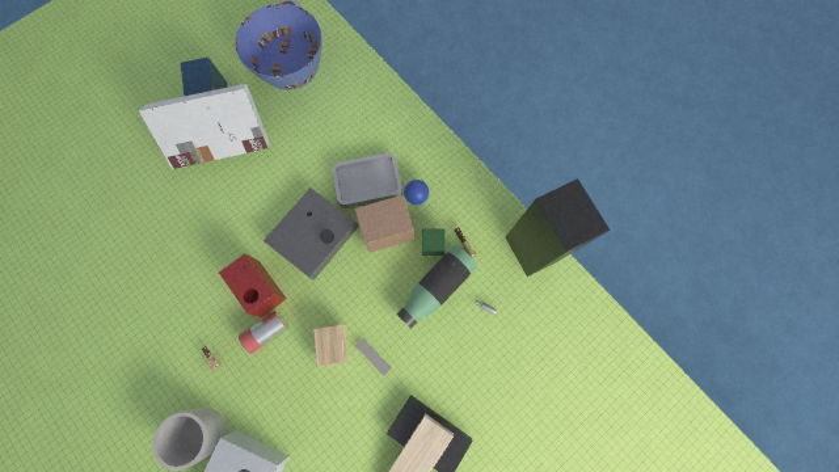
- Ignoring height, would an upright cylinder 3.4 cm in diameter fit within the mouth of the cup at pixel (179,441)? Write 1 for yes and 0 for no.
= 1
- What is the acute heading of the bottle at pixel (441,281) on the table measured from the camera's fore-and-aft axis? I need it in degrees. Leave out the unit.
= 44
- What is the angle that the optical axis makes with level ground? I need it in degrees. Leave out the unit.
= 75
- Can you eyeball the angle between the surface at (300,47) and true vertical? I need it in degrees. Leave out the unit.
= 90
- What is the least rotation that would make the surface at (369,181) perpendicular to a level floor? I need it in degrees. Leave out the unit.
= 90
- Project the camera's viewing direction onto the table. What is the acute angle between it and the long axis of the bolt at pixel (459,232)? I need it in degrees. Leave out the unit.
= 29
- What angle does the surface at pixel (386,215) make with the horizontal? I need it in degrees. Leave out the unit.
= 0
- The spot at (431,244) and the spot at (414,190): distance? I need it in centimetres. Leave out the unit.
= 8.6
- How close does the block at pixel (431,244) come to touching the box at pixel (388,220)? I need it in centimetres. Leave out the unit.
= 1.2
